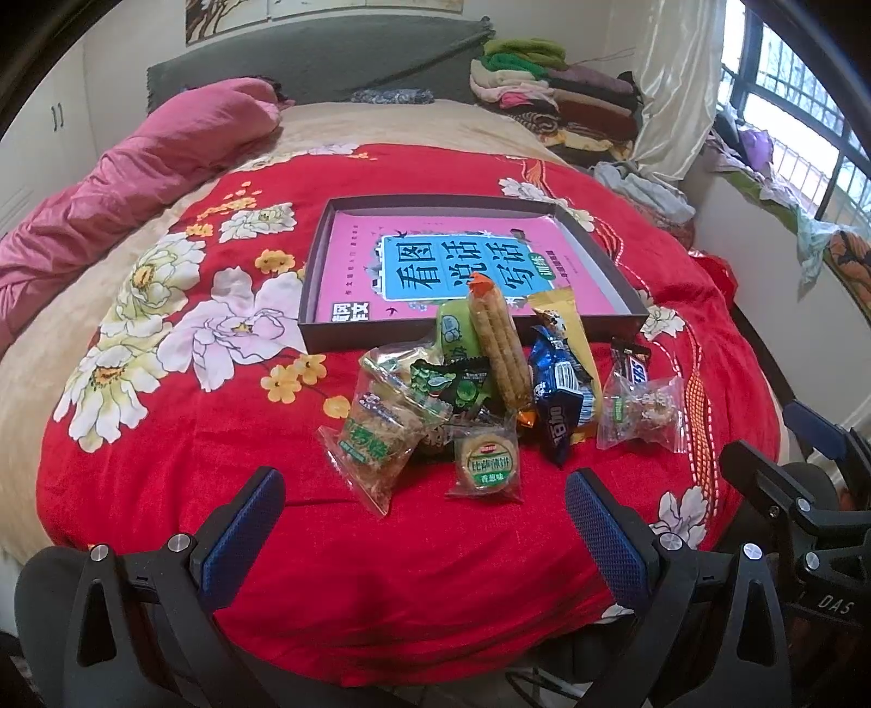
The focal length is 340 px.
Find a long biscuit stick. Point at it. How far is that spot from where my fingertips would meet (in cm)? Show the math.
Where the fingertips would meet: at (428, 461), depth ≈ 13.1 cm
Long biscuit stick: at (498, 349), depth ≈ 20.0 cm
Ahead = object depth − fingertip depth = 20.0 − 13.1 = 6.9 cm
Right of the fingertips ≈ 4.2 cm
Down from the fingertips ≈ -4.9 cm
Distance = √(ahead² + right² + down²) = √(6.9² + 4.2² + (-4.9)²) = 9.4 cm
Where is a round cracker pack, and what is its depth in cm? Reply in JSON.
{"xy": [486, 463], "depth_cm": 18.5}
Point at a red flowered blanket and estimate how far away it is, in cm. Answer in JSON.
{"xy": [218, 490], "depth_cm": 17.7}
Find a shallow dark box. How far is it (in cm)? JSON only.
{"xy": [338, 333], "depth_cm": 22.7}
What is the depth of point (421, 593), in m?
0.158
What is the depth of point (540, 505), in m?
0.192
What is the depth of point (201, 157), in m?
0.507
